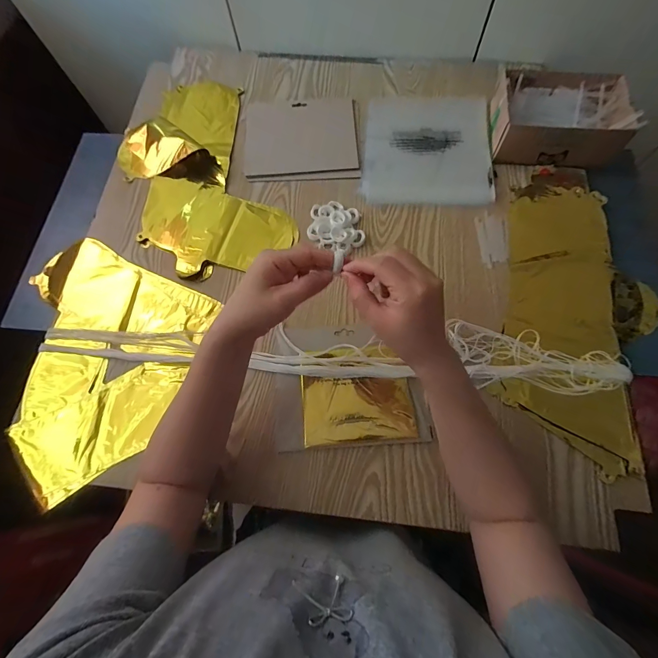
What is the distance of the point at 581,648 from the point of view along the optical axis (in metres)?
0.221

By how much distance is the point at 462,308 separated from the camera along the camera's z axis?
19.40 inches

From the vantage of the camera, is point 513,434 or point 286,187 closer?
point 513,434

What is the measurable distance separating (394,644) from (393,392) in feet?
0.844

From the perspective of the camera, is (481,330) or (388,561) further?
(481,330)

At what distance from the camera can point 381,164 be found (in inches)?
22.57

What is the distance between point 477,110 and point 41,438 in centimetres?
84.7

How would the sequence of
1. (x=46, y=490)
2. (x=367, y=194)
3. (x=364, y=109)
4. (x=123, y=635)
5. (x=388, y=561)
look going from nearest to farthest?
1. (x=123, y=635)
2. (x=388, y=561)
3. (x=46, y=490)
4. (x=367, y=194)
5. (x=364, y=109)

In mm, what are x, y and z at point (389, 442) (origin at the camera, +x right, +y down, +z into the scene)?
(76, 143, 431)

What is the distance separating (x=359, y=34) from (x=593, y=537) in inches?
34.17

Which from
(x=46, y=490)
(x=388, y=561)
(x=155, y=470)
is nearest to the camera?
(x=388, y=561)

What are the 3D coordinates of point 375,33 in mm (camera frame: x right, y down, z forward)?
(88, -553, 640)

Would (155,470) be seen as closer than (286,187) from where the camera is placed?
Yes

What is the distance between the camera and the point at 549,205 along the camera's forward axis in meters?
0.542

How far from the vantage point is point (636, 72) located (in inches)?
27.83

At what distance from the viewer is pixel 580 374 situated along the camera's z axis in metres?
0.447

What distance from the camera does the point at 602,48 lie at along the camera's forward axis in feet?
2.385

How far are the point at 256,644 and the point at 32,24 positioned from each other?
1183 mm

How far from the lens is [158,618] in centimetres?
22.5

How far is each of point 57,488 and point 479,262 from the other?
64.6cm

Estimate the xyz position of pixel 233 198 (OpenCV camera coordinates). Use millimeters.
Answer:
(-159, -218, 569)

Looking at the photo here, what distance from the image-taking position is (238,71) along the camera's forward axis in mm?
674

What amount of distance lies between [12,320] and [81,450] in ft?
0.870
